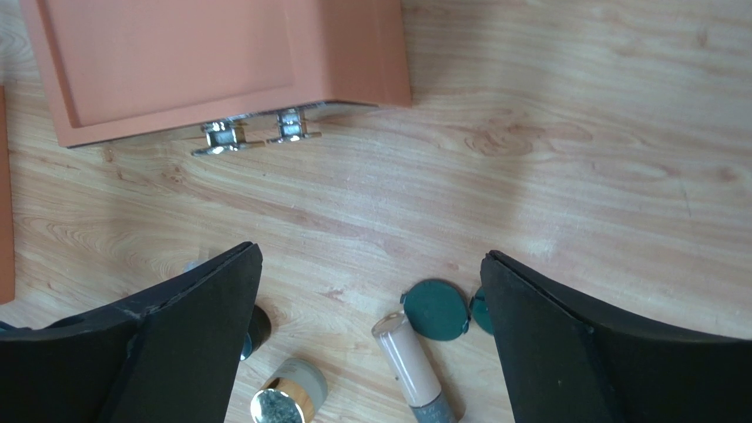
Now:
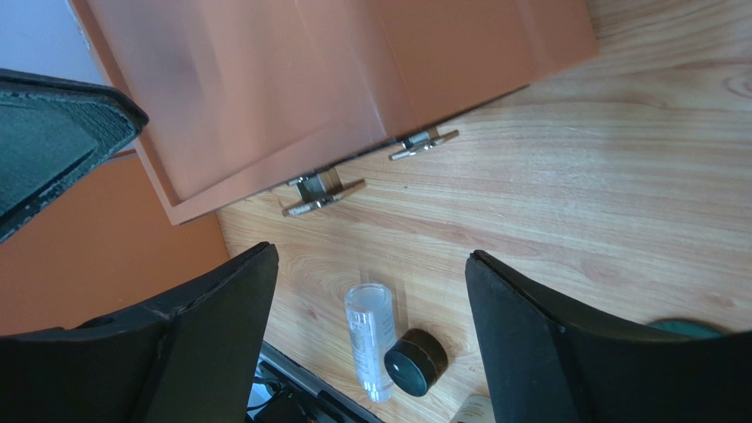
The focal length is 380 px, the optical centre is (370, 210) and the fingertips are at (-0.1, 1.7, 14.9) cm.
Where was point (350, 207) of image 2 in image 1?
[205, 186]
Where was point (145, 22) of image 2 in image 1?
out of view
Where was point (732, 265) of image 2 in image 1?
[460, 244]
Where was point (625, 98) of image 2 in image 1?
[421, 138]
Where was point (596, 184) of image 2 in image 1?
[399, 188]
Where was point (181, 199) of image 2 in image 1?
[84, 124]
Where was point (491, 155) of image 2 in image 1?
[336, 159]
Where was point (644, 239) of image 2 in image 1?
[421, 226]
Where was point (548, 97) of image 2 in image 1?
[380, 126]
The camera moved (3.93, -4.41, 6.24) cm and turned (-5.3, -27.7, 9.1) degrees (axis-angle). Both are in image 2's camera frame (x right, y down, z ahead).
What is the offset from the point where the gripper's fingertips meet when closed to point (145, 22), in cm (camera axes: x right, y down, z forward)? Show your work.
Match in image 1: out of view, so can't triangulate
Estimated depth: about 13.4 cm
Right of the camera: about -8.1 cm
Down from the camera: about -6.7 cm
From the fingertips = (right, down, depth) - fingertips = (-8.1, -6.7, 13.4) - (-0.1, 1.7, 14.9) = (-8.0, -8.4, -1.5) cm
Between the fingers? no
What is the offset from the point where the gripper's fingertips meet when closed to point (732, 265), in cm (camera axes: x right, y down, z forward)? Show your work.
Match in image 1: (460, 244)
Lens distortion: small
Corrected for the turn = (460, 244) rotated by (5.3, 27.7, -9.1) degrees = (702, 176)
Parallax in y = 176 - 265 = -89 px
Pixels from centre = 176 - 210 = -34 px
Depth = (focal length * move down - pixels from centre * move ahead) / parallax = (380 * (-4.41) - (-34) * 6.24) / (-89) = (-1675.8 - (-212.16)) / (-89) = -1463.64 / (-89) = 16.4 cm
Right of the camera: about 15.8 cm
Down from the camera: about 2.4 cm
From the fingertips = (right, down, depth) - fingertips = (15.8, 2.4, 16.4) - (-0.1, 1.7, 14.9) = (15.9, 0.7, 1.5) cm
Between the fingers? no
